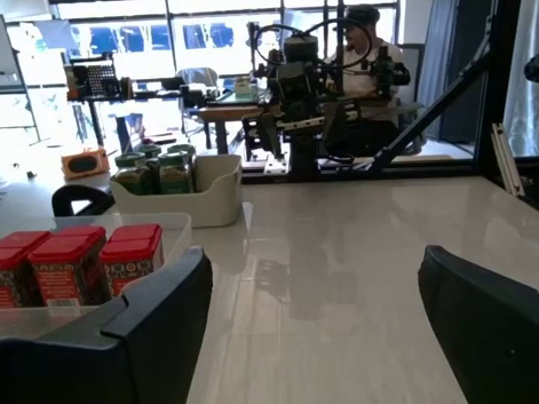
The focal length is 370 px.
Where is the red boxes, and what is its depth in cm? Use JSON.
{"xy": [65, 264], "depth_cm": 30.6}
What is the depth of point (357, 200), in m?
0.51
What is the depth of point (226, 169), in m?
0.56
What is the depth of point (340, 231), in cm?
43.4
